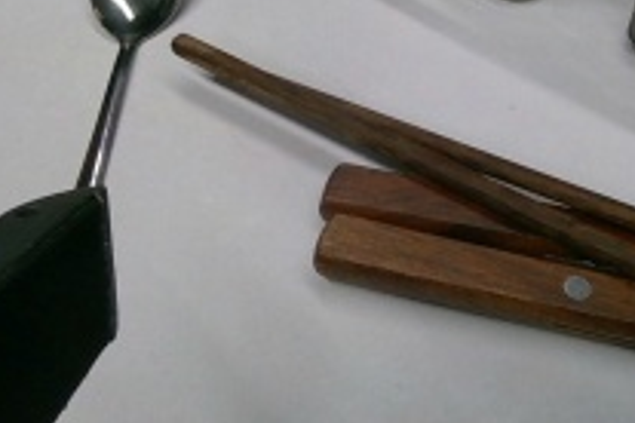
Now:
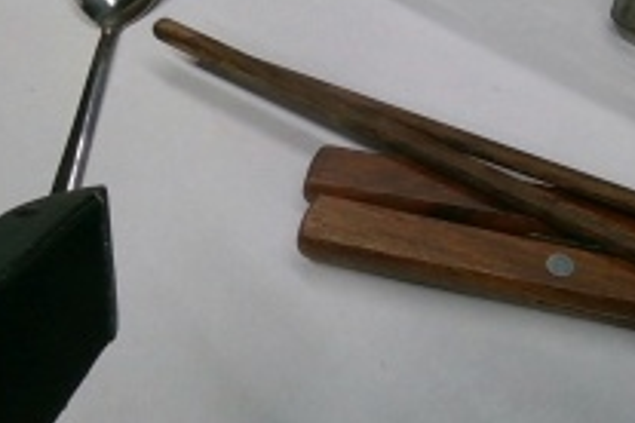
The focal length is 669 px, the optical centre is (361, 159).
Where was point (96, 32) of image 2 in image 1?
[115, 46]
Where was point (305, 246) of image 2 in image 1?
[321, 265]
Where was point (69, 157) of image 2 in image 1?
[87, 171]
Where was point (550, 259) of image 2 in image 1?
[567, 281]
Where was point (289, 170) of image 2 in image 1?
[306, 187]
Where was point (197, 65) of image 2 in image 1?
[214, 81]
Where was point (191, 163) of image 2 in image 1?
[208, 180]
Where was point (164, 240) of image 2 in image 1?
[181, 256]
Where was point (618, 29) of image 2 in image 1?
[634, 47]
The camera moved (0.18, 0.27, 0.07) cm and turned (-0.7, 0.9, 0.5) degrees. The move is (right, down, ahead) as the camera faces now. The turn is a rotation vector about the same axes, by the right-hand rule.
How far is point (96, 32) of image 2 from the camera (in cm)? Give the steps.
In image 1: (115, 46)
Lens distortion: small
With the camera's turn undone = (115, 46) rotated by (0.7, -0.9, -0.5) degrees = (101, 39)
Disparity in y = 39 - 32 = 7 px, too small to triangulate
Depth: about 23.5 cm
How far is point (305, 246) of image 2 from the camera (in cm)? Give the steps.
In image 1: (321, 265)
Lens distortion: small
With the camera's turn undone = (321, 265) rotated by (0.7, -0.9, -0.5) degrees = (311, 257)
Disparity in y = 257 - 246 = 11 px
Pixels from centre = 257 - 159 = 98 px
Depth = (focal length * move down - pixels from centre * move ahead) / disparity = (669 * 0.27 - 98 * 0.07) / 11 = (180.63 - 6.86) / 11 = 173.77 / 11 = 15.8 cm
